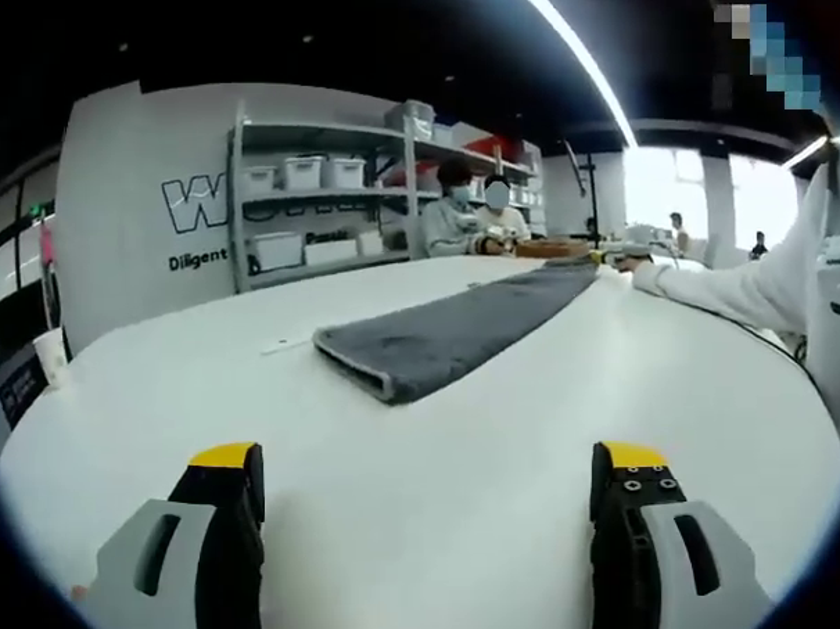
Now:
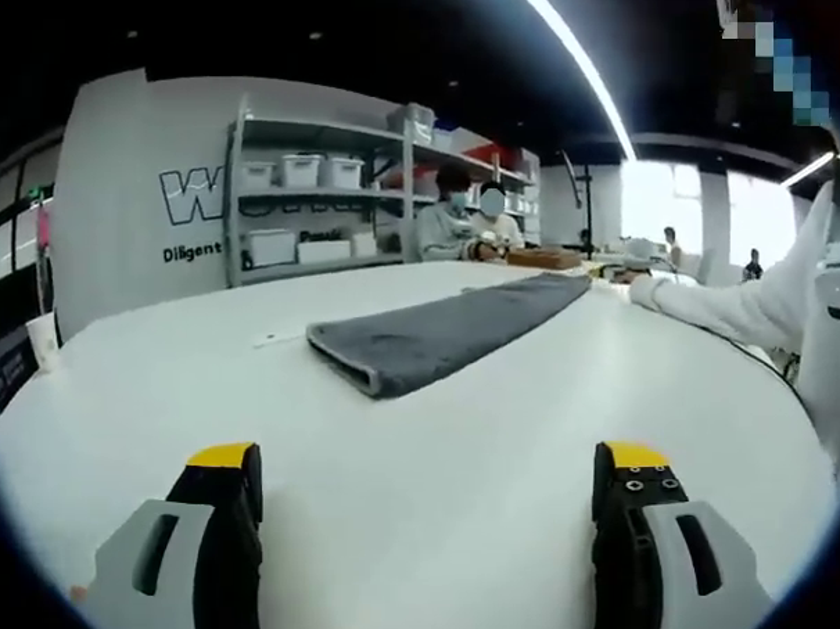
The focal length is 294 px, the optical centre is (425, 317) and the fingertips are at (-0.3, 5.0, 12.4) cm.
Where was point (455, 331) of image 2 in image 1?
[464, 329]
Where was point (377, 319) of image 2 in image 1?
[384, 320]
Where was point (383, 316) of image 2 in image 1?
[390, 317]
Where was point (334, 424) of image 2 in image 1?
[347, 431]
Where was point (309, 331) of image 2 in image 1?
[316, 336]
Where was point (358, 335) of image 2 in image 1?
[365, 339]
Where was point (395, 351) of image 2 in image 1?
[407, 354]
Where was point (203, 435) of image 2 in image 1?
[206, 441]
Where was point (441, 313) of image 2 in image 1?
[447, 311]
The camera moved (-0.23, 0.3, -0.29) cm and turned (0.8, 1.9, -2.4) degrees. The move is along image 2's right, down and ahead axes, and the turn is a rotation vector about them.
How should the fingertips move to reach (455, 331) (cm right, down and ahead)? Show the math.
Match in image 1: (464, 329)
Lens distortion: small
Corrected for the turn = (464, 329) rotated by (-0.8, -1.9, 2.4) degrees = (454, 334)
Shift in y = 334 − 331 = 3 px, too small to triangulate
Depth by eye ≈ 32.2 cm
Right of the camera = (x − centre x) × depth / focal length = (455 − 425) × 32.2 / 294 = 3.3 cm
Down from the camera = (y − centre y) × depth / focal length = (331 − 317) × 32.2 / 294 = 1.5 cm
Offset = (right, down, depth) − fingertips = (3.3, 1.5, 32.2) − (-0.3, 5.0, 12.4) = (3.6, -3.5, 19.8) cm
Between the fingers? no
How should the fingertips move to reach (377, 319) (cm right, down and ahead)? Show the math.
Match in image 1: (384, 320)
Lens distortion: small
Corrected for the turn = (384, 320) rotated by (-0.8, -1.9, 2.4) degrees = (374, 322)
Shift in x = 374 − 377 = -3 px, too small to triangulate
Depth by eye ≈ 35.8 cm
Right of the camera = (x − centre x) × depth / focal length = (377 − 425) × 35.8 / 294 = -5.8 cm
Down from the camera = (y − centre y) × depth / focal length = (319 − 317) × 35.8 / 294 = 0.2 cm
Offset = (right, down, depth) − fingertips = (-5.8, 0.2, 35.8) − (-0.3, 5.0, 12.4) = (-5.5, -4.8, 23.4) cm
Between the fingers? no
